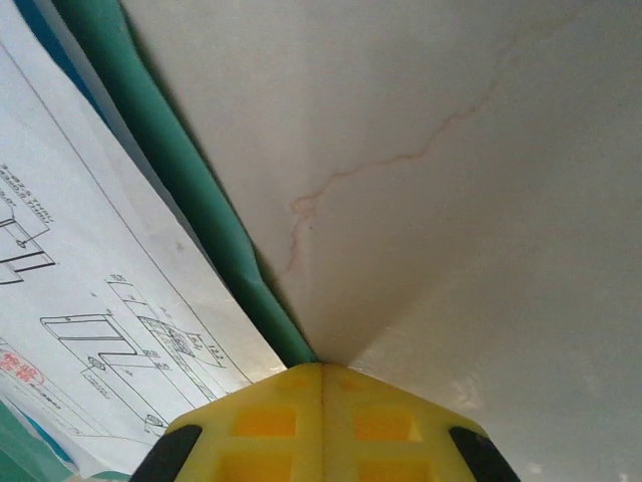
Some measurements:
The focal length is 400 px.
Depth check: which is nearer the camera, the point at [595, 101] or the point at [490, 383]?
The point at [595, 101]
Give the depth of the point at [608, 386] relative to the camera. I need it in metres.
Around 0.060 m
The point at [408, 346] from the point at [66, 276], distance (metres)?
Around 0.093 m
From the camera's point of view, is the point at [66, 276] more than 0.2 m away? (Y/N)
N
